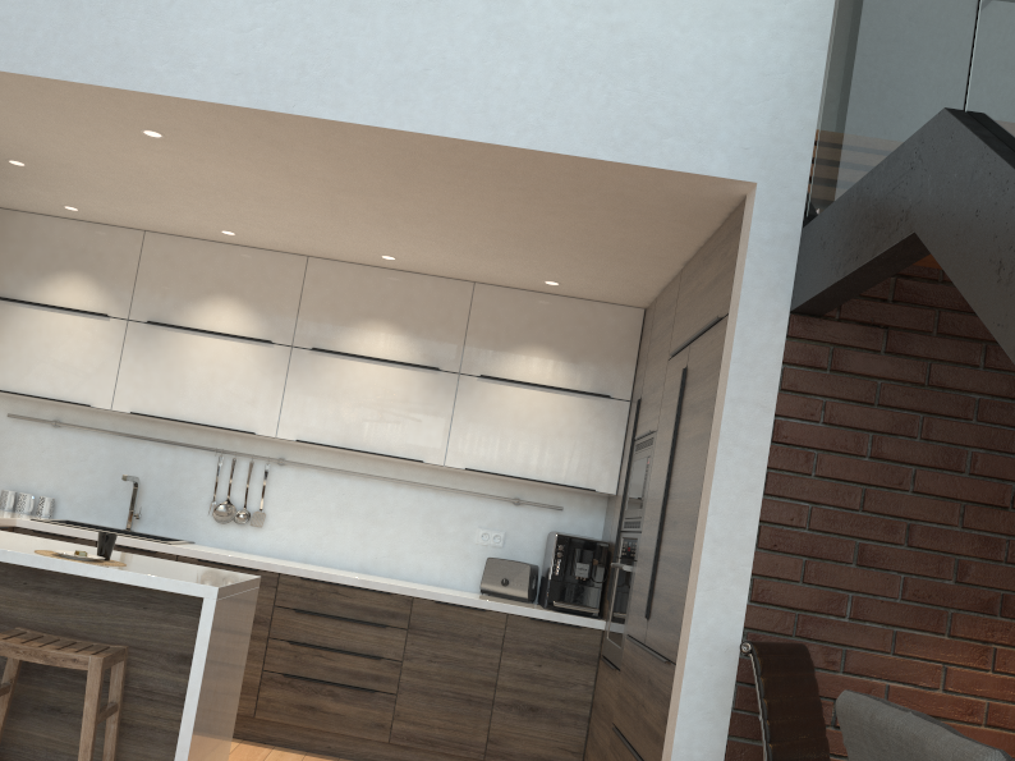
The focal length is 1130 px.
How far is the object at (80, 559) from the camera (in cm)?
379.2
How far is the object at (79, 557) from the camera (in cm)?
375.0
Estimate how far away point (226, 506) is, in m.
5.958
